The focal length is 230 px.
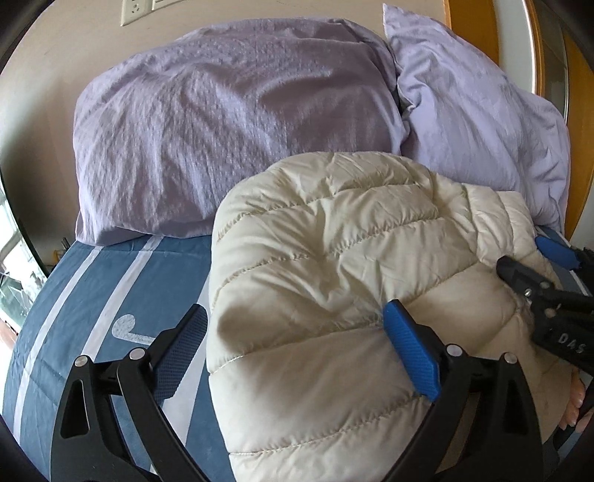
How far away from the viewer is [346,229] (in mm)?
126

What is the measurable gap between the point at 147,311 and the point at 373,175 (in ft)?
0.809

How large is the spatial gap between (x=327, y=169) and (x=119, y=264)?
299mm

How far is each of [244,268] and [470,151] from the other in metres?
0.336

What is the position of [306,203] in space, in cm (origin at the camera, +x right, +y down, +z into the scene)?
(0.6, -2.3, 13.8)

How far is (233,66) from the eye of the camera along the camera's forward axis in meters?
0.213

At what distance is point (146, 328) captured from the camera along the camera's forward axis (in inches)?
7.02

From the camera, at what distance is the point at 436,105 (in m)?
0.232

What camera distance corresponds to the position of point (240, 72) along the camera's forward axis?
214 mm

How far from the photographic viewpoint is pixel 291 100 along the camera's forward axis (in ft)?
0.748

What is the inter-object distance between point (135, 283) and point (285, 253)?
220mm

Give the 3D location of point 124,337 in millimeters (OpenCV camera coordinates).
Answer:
(-172, 96, 166)

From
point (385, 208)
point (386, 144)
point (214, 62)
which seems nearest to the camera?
point (385, 208)

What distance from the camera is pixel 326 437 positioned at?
2.47 inches

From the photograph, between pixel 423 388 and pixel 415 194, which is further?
pixel 415 194

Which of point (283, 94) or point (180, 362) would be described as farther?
point (283, 94)

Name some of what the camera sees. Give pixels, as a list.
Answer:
- cream quilted jacket (334, 289)
- blue striped bedspread (92, 296)

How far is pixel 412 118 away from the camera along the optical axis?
273 mm
